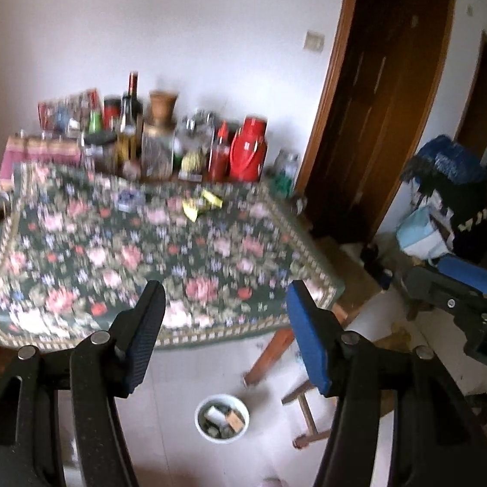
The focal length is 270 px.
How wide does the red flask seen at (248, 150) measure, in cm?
10.4cm

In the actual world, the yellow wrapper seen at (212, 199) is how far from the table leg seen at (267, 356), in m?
0.529m

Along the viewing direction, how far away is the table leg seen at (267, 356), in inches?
30.3in

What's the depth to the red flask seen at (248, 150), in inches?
29.0in

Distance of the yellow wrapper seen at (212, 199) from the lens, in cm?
67.6cm

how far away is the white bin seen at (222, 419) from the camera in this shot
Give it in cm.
75.3cm

